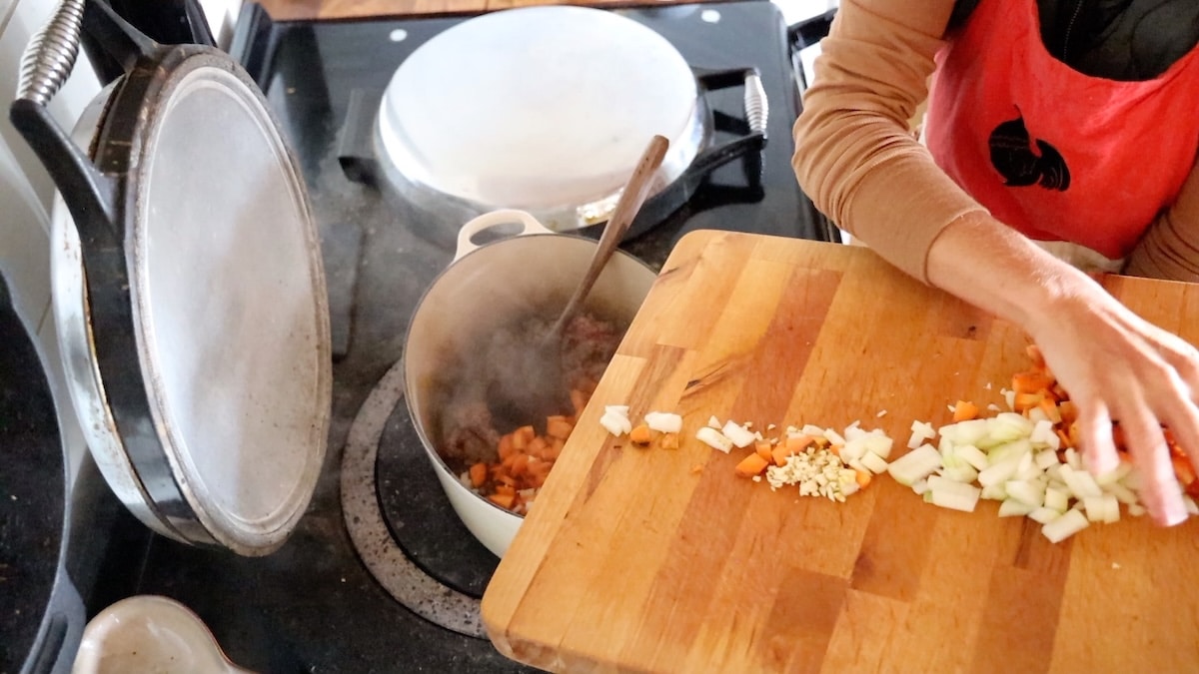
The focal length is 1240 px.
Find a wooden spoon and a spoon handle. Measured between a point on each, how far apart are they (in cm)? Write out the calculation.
Wooden spoon: pixel (550, 344), depth ≈ 106.4 cm
Spoon handle: pixel (616, 222), depth ≈ 100.3 cm
Offset in the image plane ≈ 11.5 cm
Depth offset = 106.4 - 100.3 = 6.1 cm
Total distance = √(offset in the image plane² + depth offset²) = √(11.5² + 6.1²) = 13.0 cm
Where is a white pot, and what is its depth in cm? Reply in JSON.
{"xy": [491, 311], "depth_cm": 106.3}
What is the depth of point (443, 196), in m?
1.13
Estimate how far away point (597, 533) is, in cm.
78.5
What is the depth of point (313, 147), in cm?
127.6
